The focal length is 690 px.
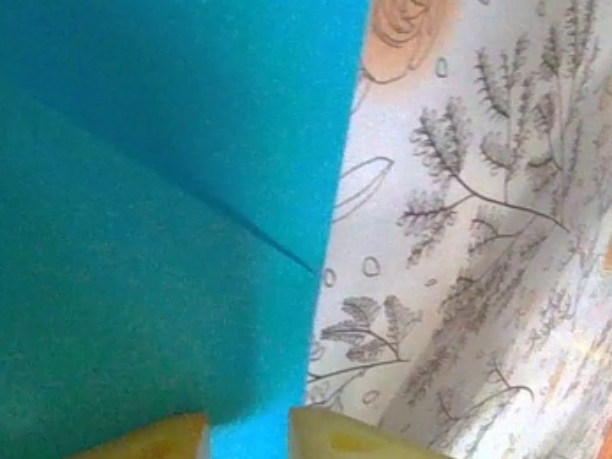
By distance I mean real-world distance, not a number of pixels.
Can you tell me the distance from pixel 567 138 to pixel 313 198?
11.9 centimetres

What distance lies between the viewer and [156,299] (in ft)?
0.251

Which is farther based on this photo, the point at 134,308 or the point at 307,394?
the point at 307,394

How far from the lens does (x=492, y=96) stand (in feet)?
0.459

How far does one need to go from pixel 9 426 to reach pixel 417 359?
0.363 ft

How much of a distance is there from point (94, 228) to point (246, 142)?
0.021 metres

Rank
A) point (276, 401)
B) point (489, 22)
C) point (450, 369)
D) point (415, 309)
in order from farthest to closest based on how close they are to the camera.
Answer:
1. point (450, 369)
2. point (415, 309)
3. point (489, 22)
4. point (276, 401)

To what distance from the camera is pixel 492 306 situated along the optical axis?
192 millimetres

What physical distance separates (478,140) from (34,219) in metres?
0.102

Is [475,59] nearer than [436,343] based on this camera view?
Yes

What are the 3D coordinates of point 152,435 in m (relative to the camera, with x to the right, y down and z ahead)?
(-0.019, 0.025, 0.083)

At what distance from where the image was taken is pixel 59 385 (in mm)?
71

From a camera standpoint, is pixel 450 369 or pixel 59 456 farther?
pixel 450 369

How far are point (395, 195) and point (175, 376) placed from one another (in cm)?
5.6

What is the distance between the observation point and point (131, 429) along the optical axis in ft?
0.269

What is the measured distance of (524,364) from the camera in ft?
0.808

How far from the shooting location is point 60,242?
64 millimetres

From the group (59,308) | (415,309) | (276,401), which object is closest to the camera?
(59,308)

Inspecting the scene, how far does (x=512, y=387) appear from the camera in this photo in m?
0.245

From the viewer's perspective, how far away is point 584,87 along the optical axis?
18.1 cm

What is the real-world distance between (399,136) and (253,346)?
45 mm

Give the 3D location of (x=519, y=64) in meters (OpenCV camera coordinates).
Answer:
(0.043, -0.034, 0.144)

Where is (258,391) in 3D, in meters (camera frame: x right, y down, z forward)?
(-0.007, 0.023, 0.099)
